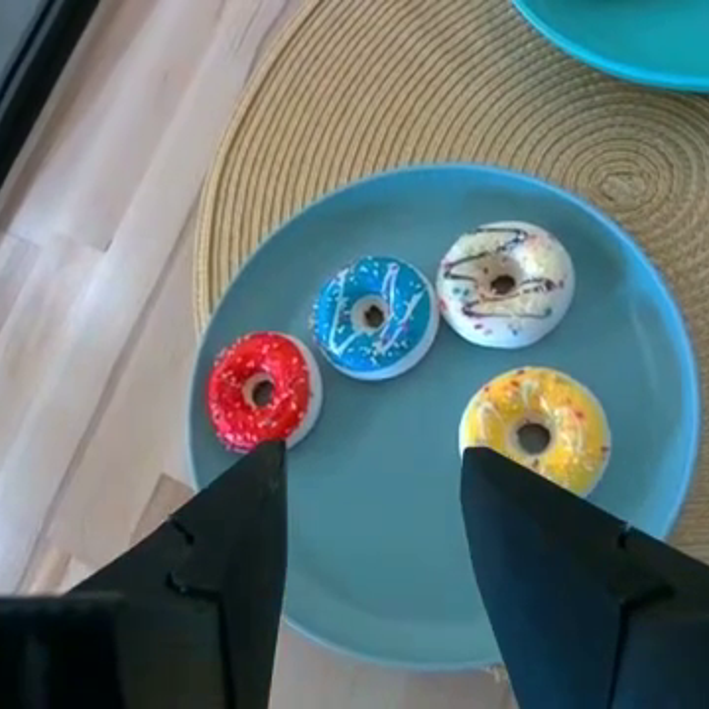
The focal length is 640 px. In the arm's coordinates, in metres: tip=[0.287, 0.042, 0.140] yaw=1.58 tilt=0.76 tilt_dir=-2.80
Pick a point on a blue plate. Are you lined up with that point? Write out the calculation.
Blue plate: at (383, 599)
Going straight down, the gripper lands at: (465, 539)
Gap right in the image ≈ -0.031 m
Gap up in the image ≈ -0.021 m
Image right, in the arm's axes = (cos(yaw), sin(yaw)) = (cos(1.58), sin(1.58)) = (-0.009, 1.000)
Image up, in the arm's axes = (-sin(yaw), cos(yaw)) = (-1.000, -0.009)
Move = gap right × image right + gap up × image up = -0.031 × (-0.009, 1.000) + (-0.021) × (-1.000, -0.009) = (0.021, -0.031) m
Goal = tip + move = (0.287, 0.042) + (0.021, -0.031) = (0.308, 0.011) m
Distance to move = √(0.021² + (-0.031)²) = 0.037 m
Lined up (within 0.02 m)? 0.037 ≥ 0.02, so no
